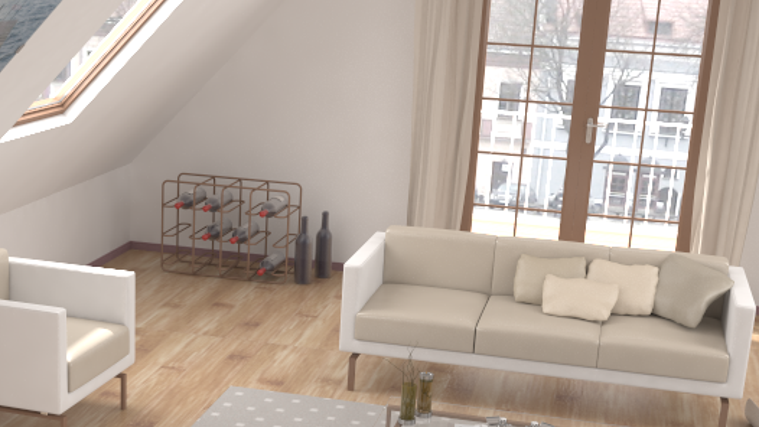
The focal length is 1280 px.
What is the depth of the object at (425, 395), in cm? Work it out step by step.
Edges: (426, 371), (423, 418)
True span ≈ 20.3 cm
Span in pixels = √((426 − 423)² + (418 − 371)²) = 47 px
Depth = focal length × true span ÷ span in pixels = 1280 × 20.3 ÷ 47 = 552.9 cm
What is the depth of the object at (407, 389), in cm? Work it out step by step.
Edges: (410, 345), (409, 424)
True span ≈ 32.8 cm
Span in pixels = √((410 − 409)² + (424 − 345)²) = 79 px
Depth = focal length × true span ÷ span in pixels = 1280 × 32.8 ÷ 79 = 531.4 cm
